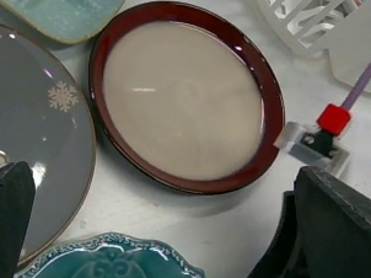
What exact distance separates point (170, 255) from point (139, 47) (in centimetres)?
20.5

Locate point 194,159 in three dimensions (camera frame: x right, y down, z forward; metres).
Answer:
(0.009, 0.019, 0.453)

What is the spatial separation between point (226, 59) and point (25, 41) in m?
0.209

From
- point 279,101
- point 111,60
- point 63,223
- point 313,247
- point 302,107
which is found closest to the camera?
point 313,247

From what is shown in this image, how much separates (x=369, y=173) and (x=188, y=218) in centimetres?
23.3

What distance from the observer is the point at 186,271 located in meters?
0.385

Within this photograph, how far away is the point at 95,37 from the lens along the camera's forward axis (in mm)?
455

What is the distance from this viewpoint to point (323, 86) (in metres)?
0.561

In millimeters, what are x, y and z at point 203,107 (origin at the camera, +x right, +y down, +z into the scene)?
(18, -31, 478)

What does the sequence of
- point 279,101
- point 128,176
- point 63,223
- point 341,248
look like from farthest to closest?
point 279,101 → point 128,176 → point 63,223 → point 341,248

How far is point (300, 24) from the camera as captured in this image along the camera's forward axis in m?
0.525

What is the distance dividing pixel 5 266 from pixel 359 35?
444 mm

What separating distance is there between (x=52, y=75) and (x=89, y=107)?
0.138 feet

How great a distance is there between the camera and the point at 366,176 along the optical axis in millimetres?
537

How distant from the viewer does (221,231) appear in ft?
1.432

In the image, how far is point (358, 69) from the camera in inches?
21.09

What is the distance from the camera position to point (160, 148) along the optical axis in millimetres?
442

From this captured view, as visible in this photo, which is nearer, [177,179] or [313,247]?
[313,247]

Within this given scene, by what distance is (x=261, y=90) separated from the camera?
509 mm

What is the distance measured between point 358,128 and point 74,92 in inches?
13.05

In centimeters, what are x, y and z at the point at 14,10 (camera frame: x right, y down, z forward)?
(-15.0, -11.2, 41.4)

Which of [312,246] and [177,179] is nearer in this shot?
[312,246]

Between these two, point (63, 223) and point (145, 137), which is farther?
point (145, 137)
